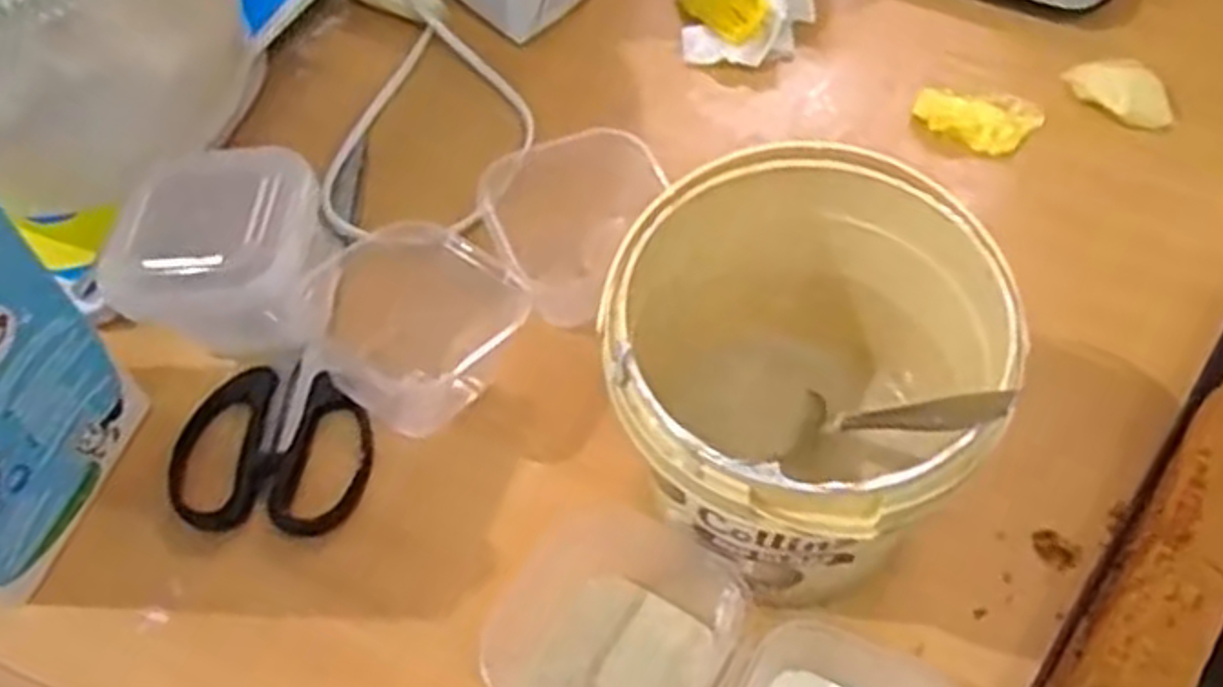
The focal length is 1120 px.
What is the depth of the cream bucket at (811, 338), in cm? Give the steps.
Endpoints: (965, 205), (664, 508)
True span: about 15.3 cm
Apparent span = sqrt((965 - 664)^2 + (508 - 205)^2) = 427 px
Distance from the camera = focal length * true span / apparent span = 1120 * 15.3 / 427 = 40.1 cm
